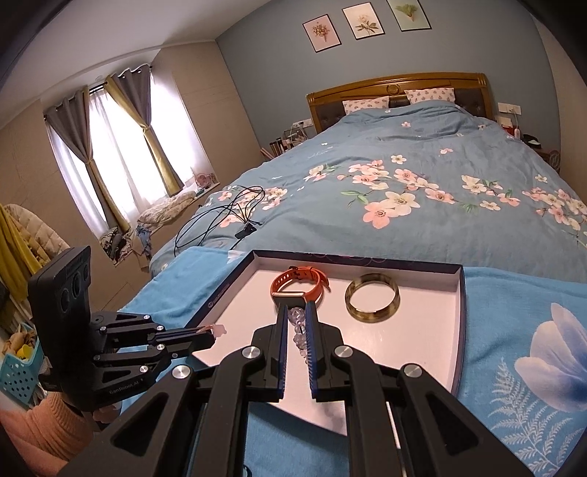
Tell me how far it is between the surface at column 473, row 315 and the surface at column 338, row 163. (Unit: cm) 75.1 cm
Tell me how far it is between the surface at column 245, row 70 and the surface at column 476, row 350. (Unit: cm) 311.4 cm
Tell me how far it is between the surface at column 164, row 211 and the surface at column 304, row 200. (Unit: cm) 187.2 cm
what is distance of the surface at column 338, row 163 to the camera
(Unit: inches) 31.5 in
